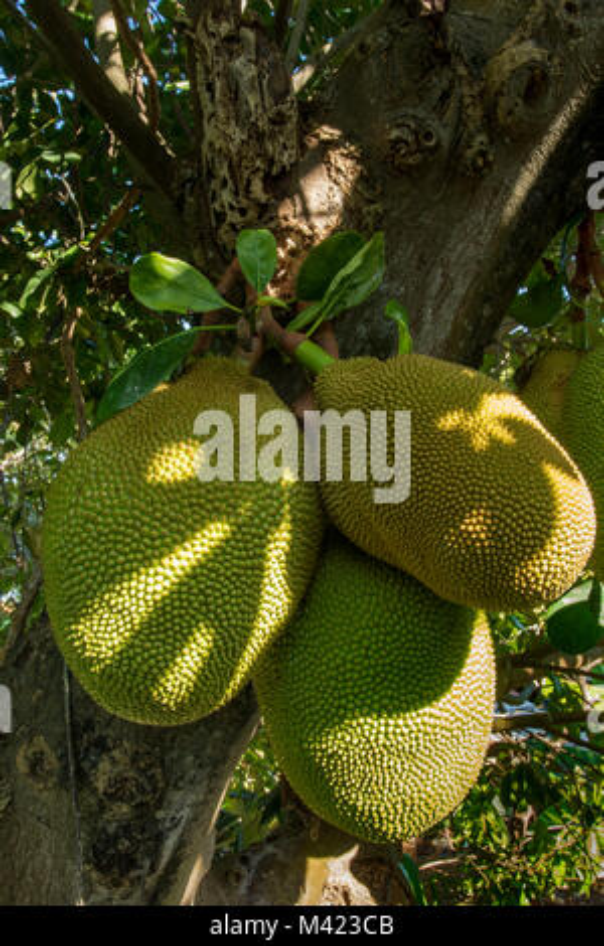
Question: How wide does the jackfruit at pixel (172, 554) measure? Give it in centimetres.
Answer: 25.6

Question: Say which is more distant from the camera: the jackfruit at pixel (172, 554) or the jackfruit stem at pixel (296, 345).
Answer: jackfruit stem

Question: Let me know the length of the green leaf at pixel (145, 373). Give it in centimetres.
Answer: 13.7

Question: I'd like to know the distance between the jackfruit at pixel (172, 554) and the jackfruit stem at pixel (296, 345). Give it in centimetres.
Answer: 29.1

Question: For this image, determine the depth of the green leaf at pixel (145, 373). Give it in centimetres.
Answer: 107.0

